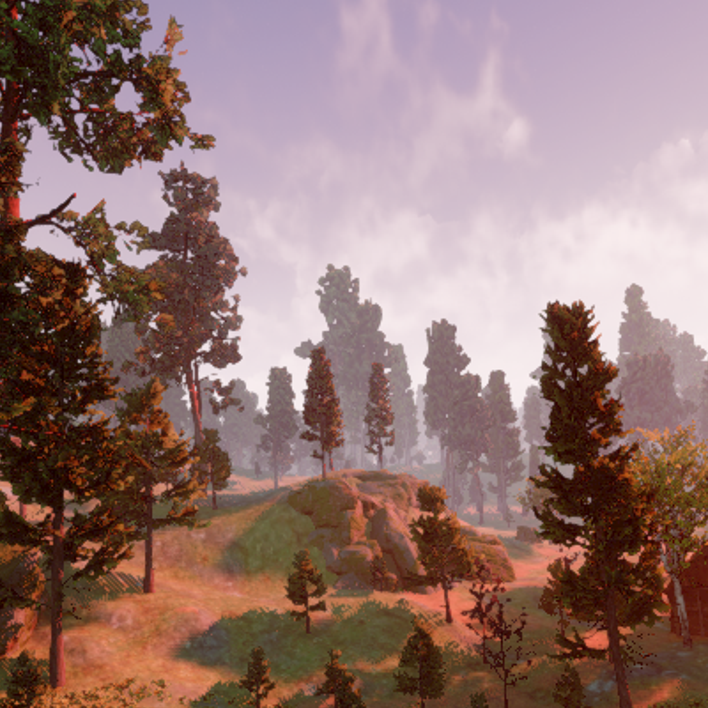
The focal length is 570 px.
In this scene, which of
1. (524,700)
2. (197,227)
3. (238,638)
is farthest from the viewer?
(197,227)

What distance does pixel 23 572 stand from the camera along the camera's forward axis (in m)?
37.3

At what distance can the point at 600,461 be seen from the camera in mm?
27716

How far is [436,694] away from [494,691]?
244 inches

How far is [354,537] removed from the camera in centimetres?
5584

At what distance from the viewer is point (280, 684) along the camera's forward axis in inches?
1396

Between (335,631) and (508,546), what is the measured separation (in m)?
38.0

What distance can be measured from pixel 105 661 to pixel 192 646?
5.36 metres

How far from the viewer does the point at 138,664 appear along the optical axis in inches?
1385

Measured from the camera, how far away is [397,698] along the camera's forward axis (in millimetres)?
33888

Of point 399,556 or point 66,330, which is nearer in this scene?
point 66,330

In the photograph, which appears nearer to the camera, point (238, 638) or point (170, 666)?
point (170, 666)

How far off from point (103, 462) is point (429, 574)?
2712cm

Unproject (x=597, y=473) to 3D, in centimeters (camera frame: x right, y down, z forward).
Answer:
(1292, 633, 2786)

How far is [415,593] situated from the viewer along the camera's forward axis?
52.8m

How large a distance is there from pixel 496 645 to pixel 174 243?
61.8 m

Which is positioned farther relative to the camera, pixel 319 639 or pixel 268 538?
pixel 268 538

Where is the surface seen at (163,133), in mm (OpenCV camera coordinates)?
(-12191, -14252, 42728)

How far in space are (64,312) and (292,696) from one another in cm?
2620

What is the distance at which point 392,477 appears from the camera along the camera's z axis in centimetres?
7167

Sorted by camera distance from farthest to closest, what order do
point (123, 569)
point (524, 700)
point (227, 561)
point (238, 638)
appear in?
point (227, 561) > point (123, 569) > point (238, 638) > point (524, 700)

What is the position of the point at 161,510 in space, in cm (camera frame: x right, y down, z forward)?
(-1997, 1710, 6222)

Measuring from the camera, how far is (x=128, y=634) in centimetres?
3864
